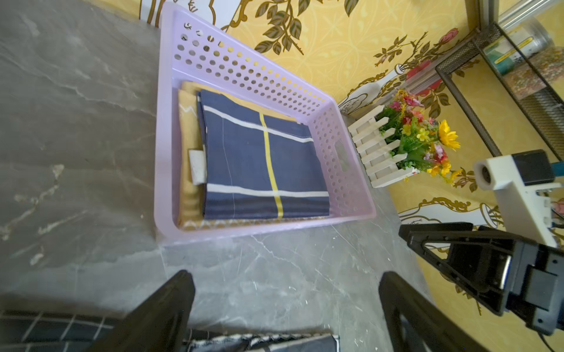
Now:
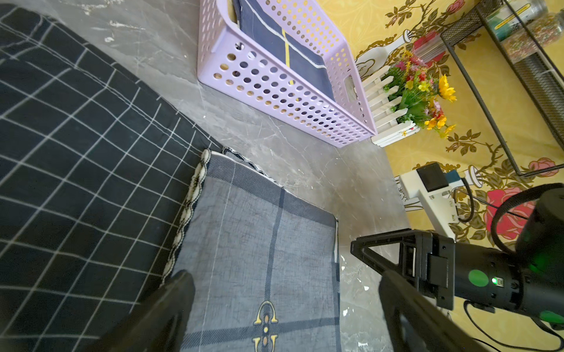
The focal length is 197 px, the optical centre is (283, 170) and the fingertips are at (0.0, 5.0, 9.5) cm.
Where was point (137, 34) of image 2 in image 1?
[76, 225]
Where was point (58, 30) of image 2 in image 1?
out of view
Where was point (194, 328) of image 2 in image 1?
out of view
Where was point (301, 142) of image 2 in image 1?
[290, 244]
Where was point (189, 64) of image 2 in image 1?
[147, 226]
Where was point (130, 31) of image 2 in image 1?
[66, 226]
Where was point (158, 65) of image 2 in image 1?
[105, 254]
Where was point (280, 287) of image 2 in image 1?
out of view
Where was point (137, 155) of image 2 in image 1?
out of view
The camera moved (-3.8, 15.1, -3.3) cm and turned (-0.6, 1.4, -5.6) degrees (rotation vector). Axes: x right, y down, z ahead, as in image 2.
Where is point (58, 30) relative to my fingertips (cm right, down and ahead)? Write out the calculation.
Same point in image 1: out of view, so can't triangulate
Depth ≈ 12.9 cm
Right of the camera ≈ -14.8 cm
Down from the camera ≈ -8.7 cm
From the fingertips = (right, down, depth) − fingertips = (-14.8, -8.7, 12.9) − (0.0, 5.0, 9.5) = (-14.8, -13.7, 3.4) cm
Between the fingers? no
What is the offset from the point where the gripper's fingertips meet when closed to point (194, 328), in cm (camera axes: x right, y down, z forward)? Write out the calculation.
Same point in image 1: out of view, so can't triangulate
Depth ≈ 14.0 cm
Right of the camera ≈ -6.3 cm
Down from the camera ≈ 10.5 cm
From the fingertips = (right, down, depth) − fingertips = (-6.3, 10.5, 14.0) − (0.0, 5.0, 9.5) = (-6.3, 5.5, 4.5) cm
Between the fingers? no
